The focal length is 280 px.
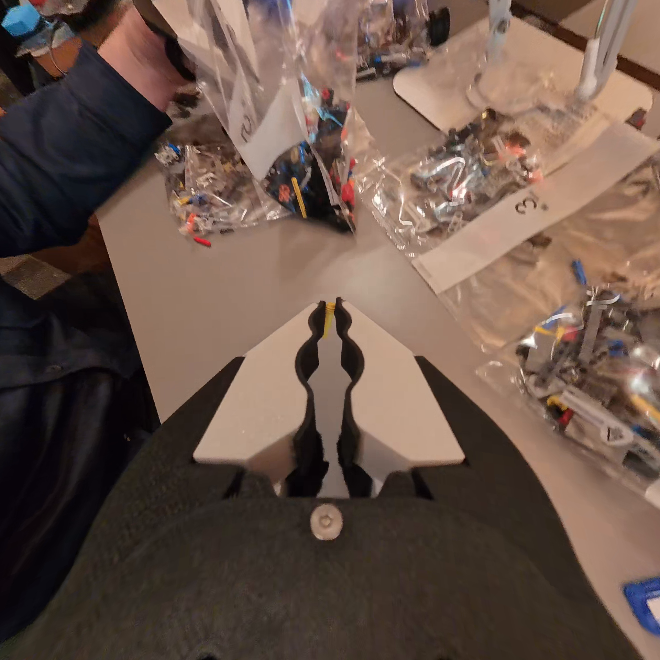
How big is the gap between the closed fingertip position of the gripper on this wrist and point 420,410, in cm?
8.9

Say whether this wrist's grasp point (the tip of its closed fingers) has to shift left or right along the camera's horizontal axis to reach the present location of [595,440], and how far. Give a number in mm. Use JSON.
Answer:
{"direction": "right", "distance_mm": 166}

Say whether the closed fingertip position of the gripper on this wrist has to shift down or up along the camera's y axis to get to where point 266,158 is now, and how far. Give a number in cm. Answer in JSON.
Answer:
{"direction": "up", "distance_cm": 13.0}

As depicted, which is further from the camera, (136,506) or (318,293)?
(318,293)

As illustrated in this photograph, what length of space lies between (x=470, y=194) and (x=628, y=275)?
143 mm

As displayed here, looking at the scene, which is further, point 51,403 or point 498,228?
point 51,403

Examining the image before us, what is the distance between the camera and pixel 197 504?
55 millimetres

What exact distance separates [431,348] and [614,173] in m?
0.21

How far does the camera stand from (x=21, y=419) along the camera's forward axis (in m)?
0.26

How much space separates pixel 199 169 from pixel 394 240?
0.861ft

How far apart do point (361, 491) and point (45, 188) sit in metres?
0.49

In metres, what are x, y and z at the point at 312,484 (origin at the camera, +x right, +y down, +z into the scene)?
(-0.014, 0.124, 0.222)

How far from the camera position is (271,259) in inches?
11.76

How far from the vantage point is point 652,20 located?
30.0cm

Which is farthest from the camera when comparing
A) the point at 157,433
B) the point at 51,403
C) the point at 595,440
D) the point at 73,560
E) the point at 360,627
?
the point at 73,560

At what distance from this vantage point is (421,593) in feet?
0.14

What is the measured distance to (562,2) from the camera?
1.093 feet

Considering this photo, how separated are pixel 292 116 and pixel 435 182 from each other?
0.16 m

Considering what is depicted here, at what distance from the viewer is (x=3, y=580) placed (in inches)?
9.92

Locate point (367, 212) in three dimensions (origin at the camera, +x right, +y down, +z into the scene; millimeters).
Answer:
(40, -124, 293)

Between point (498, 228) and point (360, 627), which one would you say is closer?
point (360, 627)

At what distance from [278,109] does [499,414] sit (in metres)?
0.28

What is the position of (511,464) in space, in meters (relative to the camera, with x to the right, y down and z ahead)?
(0.041, 0.031, 0.063)

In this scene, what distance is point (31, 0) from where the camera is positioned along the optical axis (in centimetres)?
55.4

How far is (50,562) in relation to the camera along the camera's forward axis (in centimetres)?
28.6

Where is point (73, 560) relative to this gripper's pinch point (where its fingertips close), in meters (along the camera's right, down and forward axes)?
(-0.287, 0.272, 0.157)

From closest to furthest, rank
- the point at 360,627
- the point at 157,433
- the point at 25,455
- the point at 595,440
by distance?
the point at 360,627, the point at 157,433, the point at 595,440, the point at 25,455
